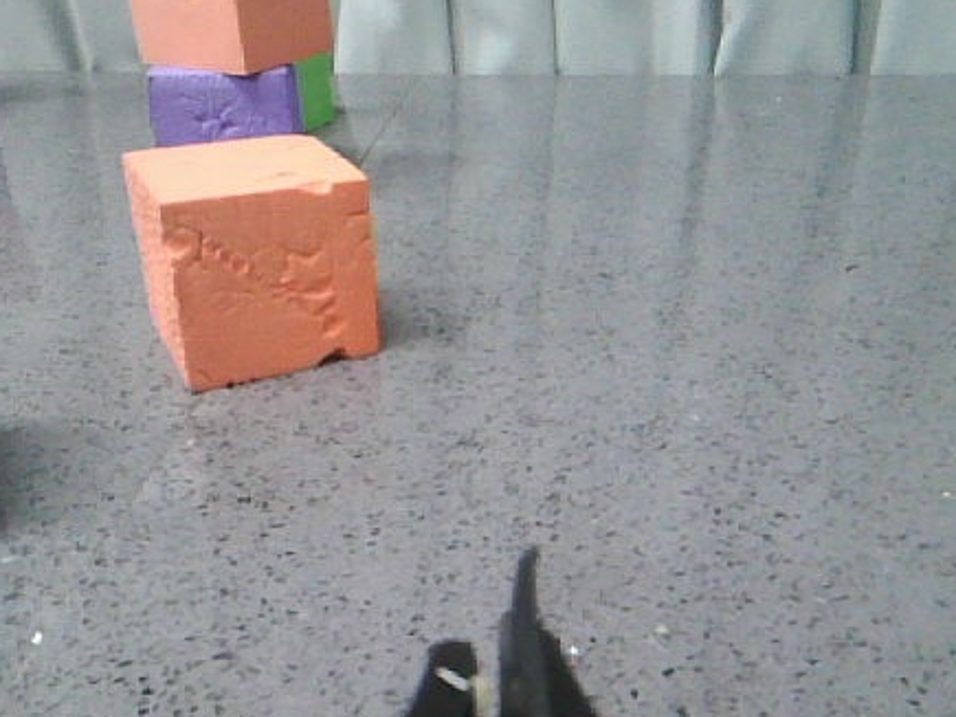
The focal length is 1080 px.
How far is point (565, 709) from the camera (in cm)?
9.5
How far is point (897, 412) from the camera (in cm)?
31.5
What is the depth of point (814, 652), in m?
0.227
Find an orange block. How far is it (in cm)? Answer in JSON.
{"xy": [256, 245], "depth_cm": 32.0}
